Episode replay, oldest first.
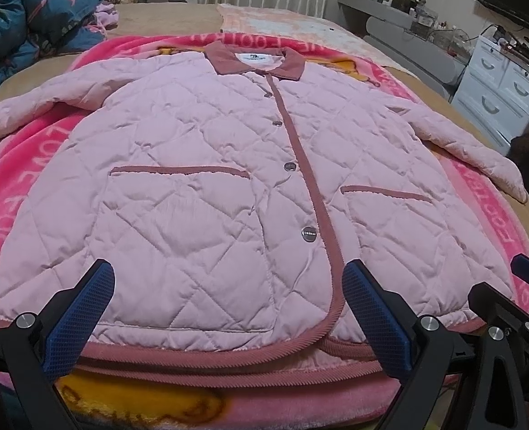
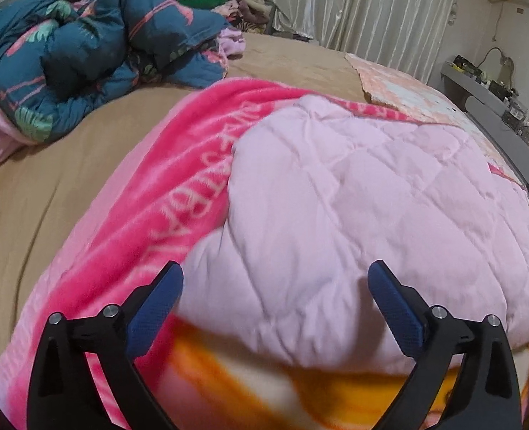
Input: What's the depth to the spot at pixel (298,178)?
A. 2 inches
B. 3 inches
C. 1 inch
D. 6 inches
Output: D
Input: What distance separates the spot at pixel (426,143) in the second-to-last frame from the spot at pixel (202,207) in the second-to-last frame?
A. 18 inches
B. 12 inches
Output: A
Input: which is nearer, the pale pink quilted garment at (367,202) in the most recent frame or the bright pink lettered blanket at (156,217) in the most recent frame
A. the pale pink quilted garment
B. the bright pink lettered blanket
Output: A
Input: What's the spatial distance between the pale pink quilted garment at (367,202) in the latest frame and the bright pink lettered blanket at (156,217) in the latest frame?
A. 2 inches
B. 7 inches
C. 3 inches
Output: B
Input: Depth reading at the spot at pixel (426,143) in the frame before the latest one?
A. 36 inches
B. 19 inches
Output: B
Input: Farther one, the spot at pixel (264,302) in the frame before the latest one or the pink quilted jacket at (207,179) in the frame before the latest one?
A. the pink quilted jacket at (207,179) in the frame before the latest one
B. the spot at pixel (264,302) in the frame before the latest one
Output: A
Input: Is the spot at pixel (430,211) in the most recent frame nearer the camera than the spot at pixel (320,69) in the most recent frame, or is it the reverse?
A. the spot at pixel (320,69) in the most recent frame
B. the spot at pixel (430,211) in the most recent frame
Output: B
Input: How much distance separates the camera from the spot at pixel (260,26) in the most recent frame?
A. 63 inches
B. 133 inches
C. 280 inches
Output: A
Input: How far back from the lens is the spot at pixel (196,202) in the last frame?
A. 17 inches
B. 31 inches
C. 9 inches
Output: C
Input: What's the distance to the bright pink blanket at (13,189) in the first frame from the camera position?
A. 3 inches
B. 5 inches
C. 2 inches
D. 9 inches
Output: D
